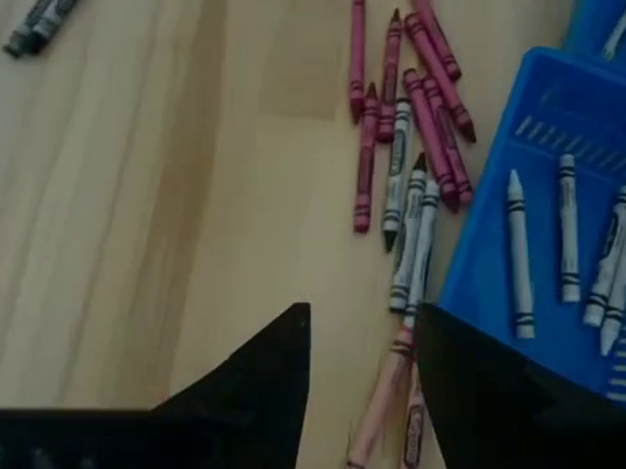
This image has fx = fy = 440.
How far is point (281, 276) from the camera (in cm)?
23.3
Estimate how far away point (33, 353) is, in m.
0.220
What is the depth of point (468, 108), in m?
0.262
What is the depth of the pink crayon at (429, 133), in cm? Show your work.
Real size ≈ 9.0 cm
Edges: (408, 70), (455, 212)
Size in the image = √((455 - 408)² + (212 - 70)²) = 150 px
Depth = focal length · real size / size in the image = 440 · 9.0 / 150 = 26.4 cm
